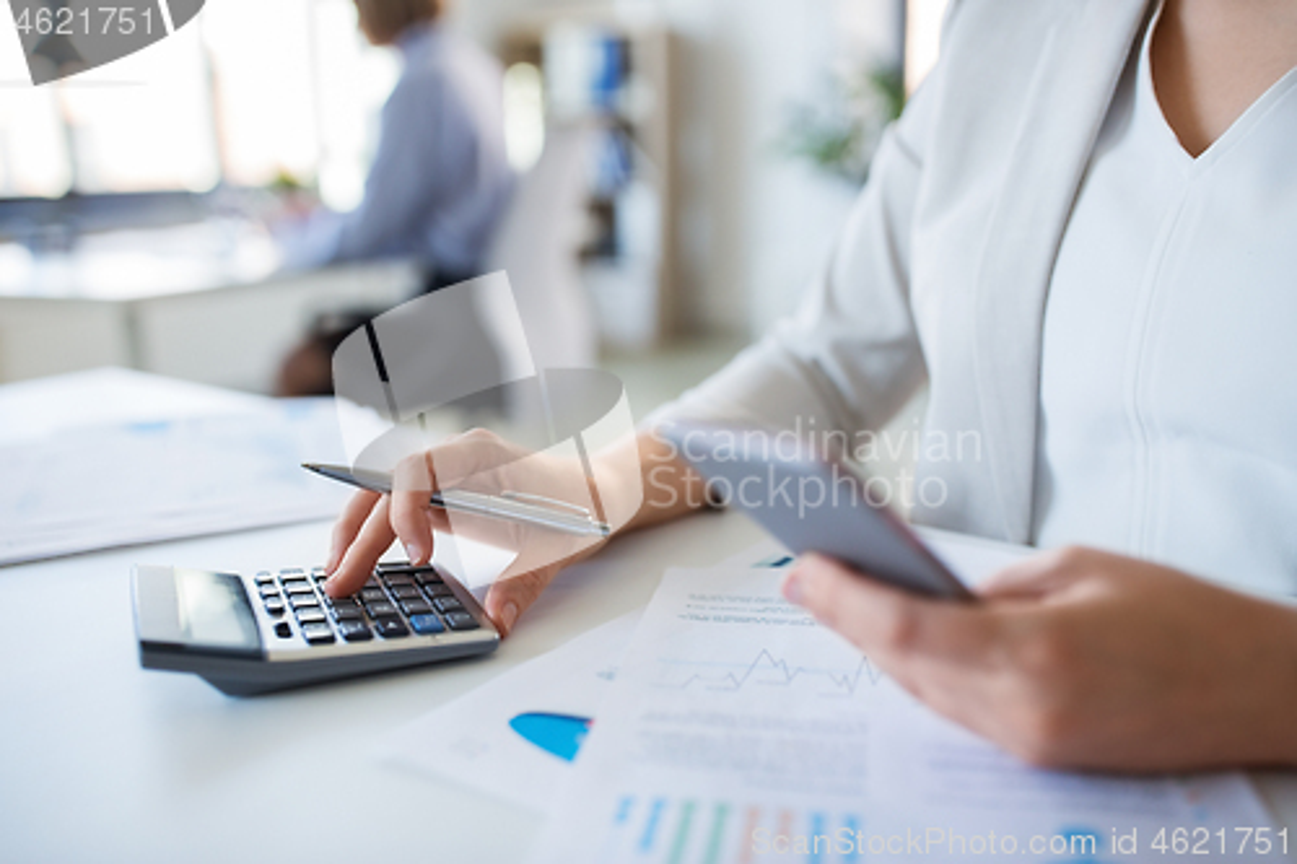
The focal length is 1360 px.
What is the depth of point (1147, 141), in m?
0.690
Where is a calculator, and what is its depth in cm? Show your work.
Pixel: (302, 624)
Edges: (136, 626), (491, 624)
Span in pixels = sqrt((491 - 136)^2 + (626 - 624)^2) = 355 px
True span: about 14.8 cm
Depth = focal length * true span / span in pixels = 1360 * 14.8 / 355 = 56.7 cm
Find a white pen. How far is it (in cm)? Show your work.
Pixel: (483, 502)
Edges: (302, 465), (610, 530)
Span in pixels = sqrt((610 - 302)^2 + (530 - 465)^2) = 315 px
True span: about 14.5 cm
Depth = focal length * true span / span in pixels = 1360 * 14.5 / 315 = 62.6 cm
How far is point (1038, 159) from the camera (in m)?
0.722
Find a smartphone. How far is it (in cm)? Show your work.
Pixel: (813, 504)
Edges: (675, 424), (971, 595)
Span in pixels = sqrt((971 - 675)^2 + (595 - 424)^2) = 342 px
True span: about 11.0 cm
Depth = focal length * true span / span in pixels = 1360 * 11.0 / 342 = 43.7 cm
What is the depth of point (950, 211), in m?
0.755
